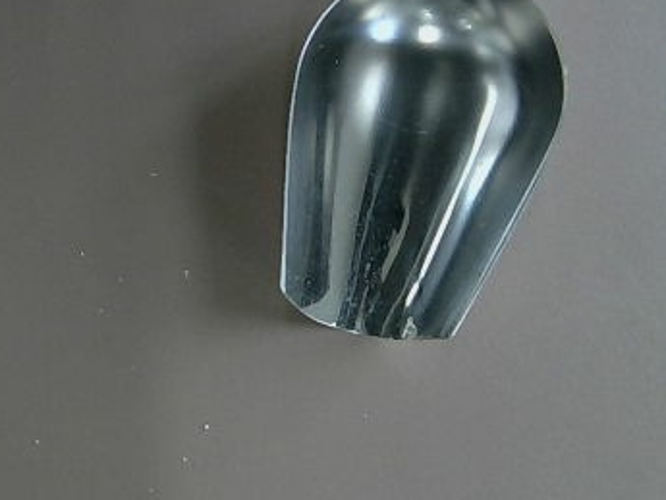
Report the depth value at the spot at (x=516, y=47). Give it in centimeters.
About 32.9 centimeters
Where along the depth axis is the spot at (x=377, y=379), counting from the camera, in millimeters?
About 373 millimeters
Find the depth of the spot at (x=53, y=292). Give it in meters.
About 0.361 meters
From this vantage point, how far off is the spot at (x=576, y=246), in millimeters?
About 374 millimeters
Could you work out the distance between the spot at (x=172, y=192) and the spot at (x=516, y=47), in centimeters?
About 14.5 centimeters
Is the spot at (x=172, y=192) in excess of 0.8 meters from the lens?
No
